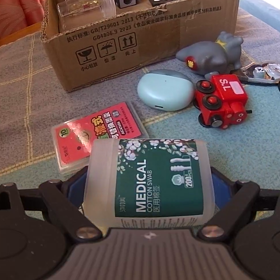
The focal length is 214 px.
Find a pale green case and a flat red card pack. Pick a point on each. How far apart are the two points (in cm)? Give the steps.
Pale green case: at (165, 93), depth ≈ 21.1 cm
Flat red card pack: at (98, 132), depth ≈ 19.9 cm
Gap across the image ≈ 7.5 cm
Depth gap = 21.1 - 19.9 = 1.2 cm
Distance = sqrt(gap across the image^2 + depth gap^2) = sqrt(7.5^2 + 1.2^2) = 7.6 cm
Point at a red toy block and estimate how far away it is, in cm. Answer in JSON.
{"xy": [222, 99], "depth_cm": 19.3}
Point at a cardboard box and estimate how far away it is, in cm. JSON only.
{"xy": [124, 47], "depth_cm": 23.3}
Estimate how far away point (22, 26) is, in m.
0.453
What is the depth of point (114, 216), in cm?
11.3
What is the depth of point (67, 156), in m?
0.185
